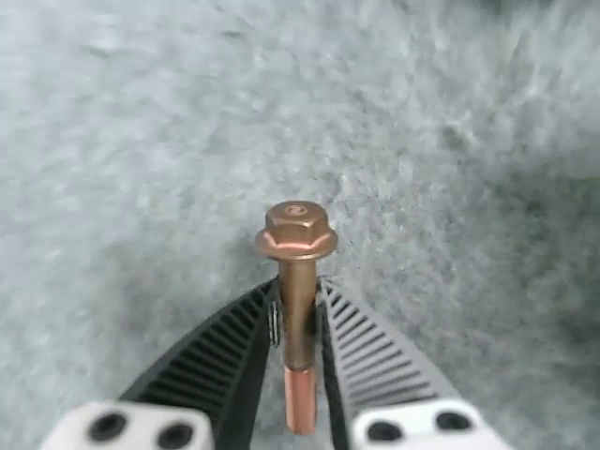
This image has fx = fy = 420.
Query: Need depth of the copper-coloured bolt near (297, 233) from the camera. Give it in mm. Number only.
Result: 109
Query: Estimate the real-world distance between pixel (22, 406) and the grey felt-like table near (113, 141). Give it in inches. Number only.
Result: 5.2
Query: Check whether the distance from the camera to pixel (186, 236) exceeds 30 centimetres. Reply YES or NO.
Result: NO
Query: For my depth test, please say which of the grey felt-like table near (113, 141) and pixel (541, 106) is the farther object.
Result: grey felt-like table near (113, 141)
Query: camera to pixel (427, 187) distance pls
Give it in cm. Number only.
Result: 13.7
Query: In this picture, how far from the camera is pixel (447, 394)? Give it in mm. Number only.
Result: 83
